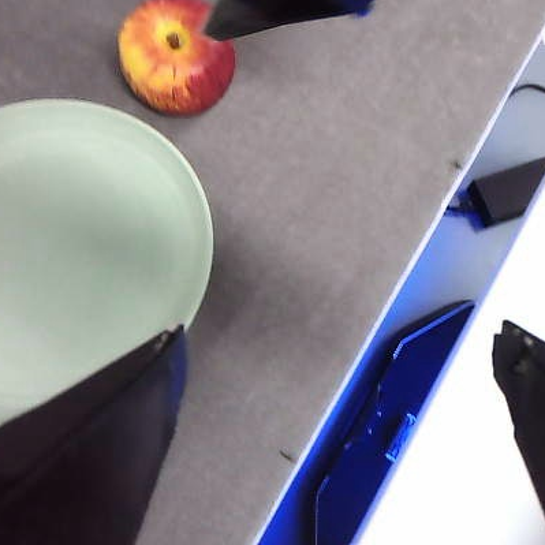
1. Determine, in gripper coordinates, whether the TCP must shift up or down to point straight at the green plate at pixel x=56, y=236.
down
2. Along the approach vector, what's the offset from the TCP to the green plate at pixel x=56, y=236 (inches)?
10 in
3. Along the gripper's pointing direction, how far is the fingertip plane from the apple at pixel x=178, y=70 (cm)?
27 cm
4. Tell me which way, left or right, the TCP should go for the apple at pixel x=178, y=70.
left
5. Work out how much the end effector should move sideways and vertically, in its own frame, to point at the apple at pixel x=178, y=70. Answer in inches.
4 in to the left; 1 in up
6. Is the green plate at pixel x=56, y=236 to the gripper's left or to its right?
left
